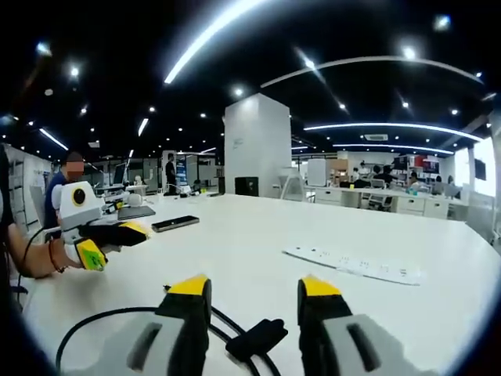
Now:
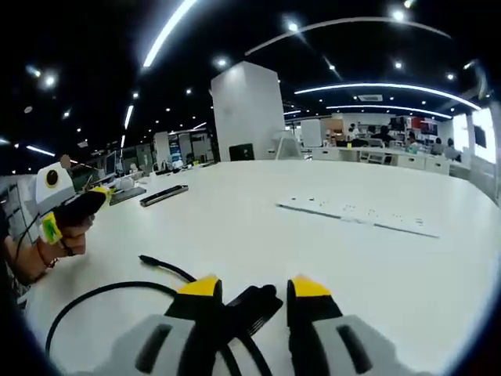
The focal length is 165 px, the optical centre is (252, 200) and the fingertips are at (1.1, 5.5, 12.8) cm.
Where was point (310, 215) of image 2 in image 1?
[311, 264]
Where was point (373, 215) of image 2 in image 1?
[364, 267]
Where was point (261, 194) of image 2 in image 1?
[268, 239]
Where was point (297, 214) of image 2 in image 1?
[299, 262]
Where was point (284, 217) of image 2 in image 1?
[289, 264]
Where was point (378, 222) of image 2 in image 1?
[366, 273]
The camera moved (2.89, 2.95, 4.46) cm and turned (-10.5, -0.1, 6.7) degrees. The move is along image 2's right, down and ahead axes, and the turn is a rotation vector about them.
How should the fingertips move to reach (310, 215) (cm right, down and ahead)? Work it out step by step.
Same point in image 1: (311, 264)
Lens distortion: small
Without the rotation = (311, 264) rotated by (10.5, 0.1, -6.7) degrees = (314, 224)
Shift in y = 224 - 215 = 9 px, too small to triangulate
Depth ~ 25.2 cm
Right of the camera ~ 9.3 cm
Down from the camera ~ 2.3 cm
Offset = (right, down, depth) - fingertips = (9.3, 2.3, 25.2) - (1.1, 5.5, 12.8) = (8.2, -3.2, 12.4) cm
Would closing now pinch that exact spot? no
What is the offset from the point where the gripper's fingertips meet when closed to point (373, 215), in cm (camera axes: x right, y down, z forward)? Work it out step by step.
Same point in image 1: (364, 267)
Lens distortion: too large to triangulate
Depth ~ 20.6 cm
Right of the camera ~ 18.9 cm
Down from the camera ~ 2.4 cm
Offset = (right, down, depth) - fingertips = (18.9, 2.4, 20.6) - (1.1, 5.5, 12.8) = (17.8, -3.1, 7.8) cm
Would closing now pinch that exact spot? no
